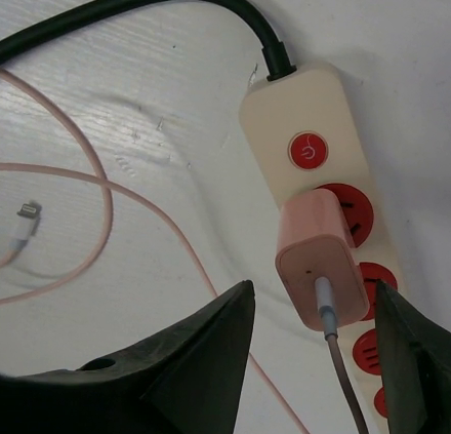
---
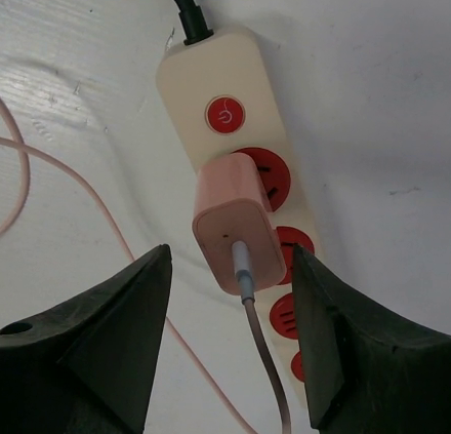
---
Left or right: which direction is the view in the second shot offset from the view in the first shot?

Right.

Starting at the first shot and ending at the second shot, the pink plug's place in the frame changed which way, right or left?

Left.

